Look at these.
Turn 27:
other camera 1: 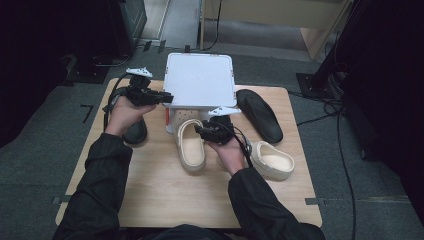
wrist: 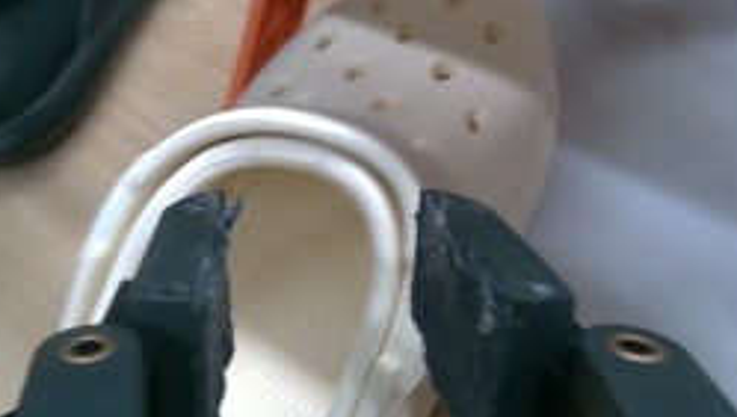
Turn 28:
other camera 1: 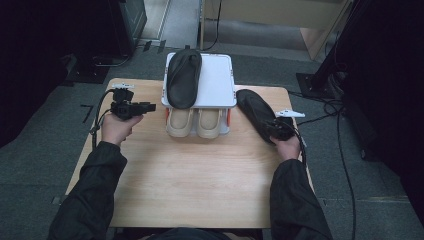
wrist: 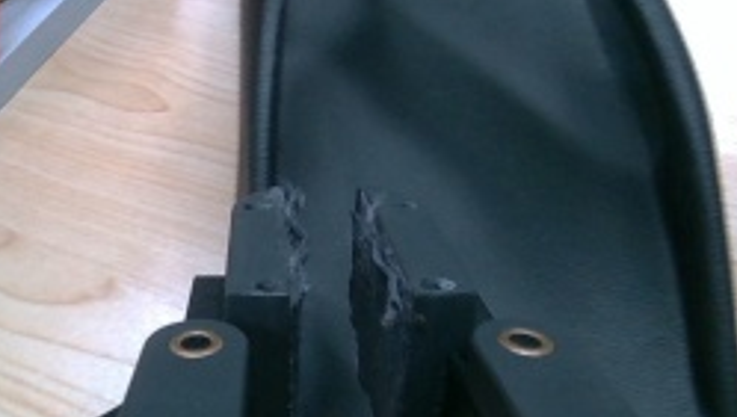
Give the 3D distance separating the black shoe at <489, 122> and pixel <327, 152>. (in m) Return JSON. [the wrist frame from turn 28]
{"answer_m": 0.042}

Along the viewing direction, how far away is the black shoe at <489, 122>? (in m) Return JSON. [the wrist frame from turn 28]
{"answer_m": 0.171}

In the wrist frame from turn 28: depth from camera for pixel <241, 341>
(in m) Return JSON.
{"answer_m": 0.066}

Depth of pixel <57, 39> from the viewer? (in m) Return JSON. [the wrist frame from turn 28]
{"answer_m": 0.201}

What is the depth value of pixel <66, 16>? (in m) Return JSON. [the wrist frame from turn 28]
{"answer_m": 0.202}

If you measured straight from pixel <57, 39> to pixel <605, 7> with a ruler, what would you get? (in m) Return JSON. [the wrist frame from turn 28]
{"answer_m": 0.170}

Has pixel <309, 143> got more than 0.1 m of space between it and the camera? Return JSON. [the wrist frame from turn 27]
{"answer": true}

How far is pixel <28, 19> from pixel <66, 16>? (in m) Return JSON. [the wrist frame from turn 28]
{"answer_m": 0.013}

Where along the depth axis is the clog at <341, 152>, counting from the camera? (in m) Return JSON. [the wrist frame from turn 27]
{"answer_m": 0.170}

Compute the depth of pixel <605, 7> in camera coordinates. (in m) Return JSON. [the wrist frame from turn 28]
{"answer_m": 0.199}

